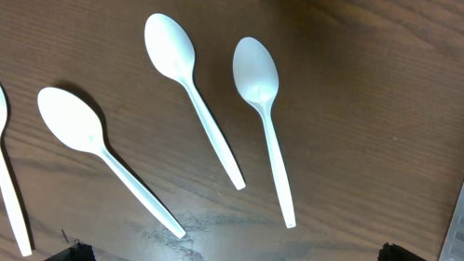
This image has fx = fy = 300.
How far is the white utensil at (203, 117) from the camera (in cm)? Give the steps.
True span ≈ 16.8 cm
Opposite edges: (152, 14), (239, 188)
Apparent span = √((239 - 152)² + (188 - 14)²) = 195 px
Distance = focal length · true span / apparent span = 300 · 16.8 / 195 = 25.8 cm
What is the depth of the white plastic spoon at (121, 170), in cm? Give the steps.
True span ≈ 17.4 cm
Opposite edges: (41, 90), (184, 233)
Apparent span = √((184 - 41)² + (233 - 90)²) = 202 px
Distance = focal length · true span / apparent span = 300 · 17.4 / 202 = 25.8 cm
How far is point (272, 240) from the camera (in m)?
0.267
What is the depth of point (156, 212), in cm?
26.5
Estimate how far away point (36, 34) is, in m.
0.261
